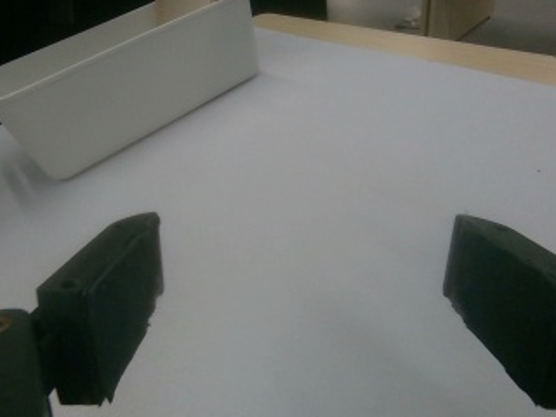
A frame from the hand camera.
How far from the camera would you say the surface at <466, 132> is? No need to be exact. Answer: 31 centimetres
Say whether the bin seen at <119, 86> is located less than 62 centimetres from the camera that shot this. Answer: yes
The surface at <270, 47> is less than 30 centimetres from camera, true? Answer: no
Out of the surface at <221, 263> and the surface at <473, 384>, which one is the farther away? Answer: the surface at <221, 263>
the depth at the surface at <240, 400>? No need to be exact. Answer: 19 centimetres
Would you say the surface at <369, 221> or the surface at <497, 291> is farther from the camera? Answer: the surface at <369, 221>
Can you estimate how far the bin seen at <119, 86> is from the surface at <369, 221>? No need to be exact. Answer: 26 centimetres
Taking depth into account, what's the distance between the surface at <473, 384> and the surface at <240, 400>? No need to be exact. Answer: 11 centimetres
